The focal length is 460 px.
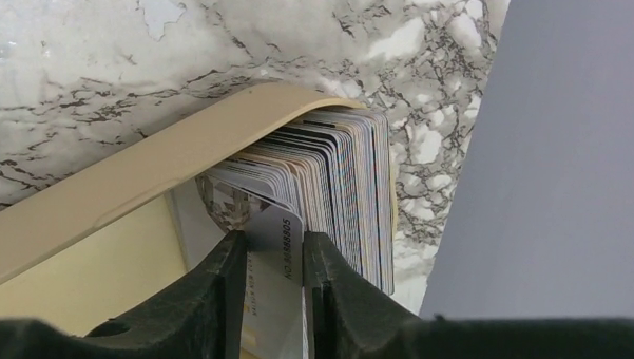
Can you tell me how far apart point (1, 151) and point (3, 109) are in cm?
1.3

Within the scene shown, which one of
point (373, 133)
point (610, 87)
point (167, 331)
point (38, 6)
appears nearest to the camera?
point (167, 331)

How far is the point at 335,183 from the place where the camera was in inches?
5.96

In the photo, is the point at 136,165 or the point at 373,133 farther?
the point at 373,133

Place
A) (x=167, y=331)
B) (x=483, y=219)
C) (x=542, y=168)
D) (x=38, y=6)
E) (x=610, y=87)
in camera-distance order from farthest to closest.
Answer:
(x=483, y=219) → (x=542, y=168) → (x=610, y=87) → (x=38, y=6) → (x=167, y=331)

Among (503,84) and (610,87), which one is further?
(503,84)

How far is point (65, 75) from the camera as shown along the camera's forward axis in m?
0.14

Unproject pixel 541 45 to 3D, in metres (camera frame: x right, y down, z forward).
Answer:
(0.146, -0.087, 0.304)

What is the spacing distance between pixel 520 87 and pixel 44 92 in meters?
0.29

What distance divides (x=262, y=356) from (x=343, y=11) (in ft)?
0.48

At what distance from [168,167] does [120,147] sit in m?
0.03

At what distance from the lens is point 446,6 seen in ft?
0.80

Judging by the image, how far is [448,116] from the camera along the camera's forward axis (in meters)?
0.28

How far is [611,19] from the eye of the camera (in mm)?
274

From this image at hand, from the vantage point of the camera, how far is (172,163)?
0.450 ft

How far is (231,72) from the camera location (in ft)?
0.58

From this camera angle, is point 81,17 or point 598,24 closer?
point 81,17

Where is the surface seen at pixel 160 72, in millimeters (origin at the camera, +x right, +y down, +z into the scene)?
(-55, -38, 158)

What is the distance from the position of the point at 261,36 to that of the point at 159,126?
53mm

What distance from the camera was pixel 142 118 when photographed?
0.523ft

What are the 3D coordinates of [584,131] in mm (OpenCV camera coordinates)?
(166, -30, 290)

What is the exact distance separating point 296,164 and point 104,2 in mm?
78

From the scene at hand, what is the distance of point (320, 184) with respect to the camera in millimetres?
146
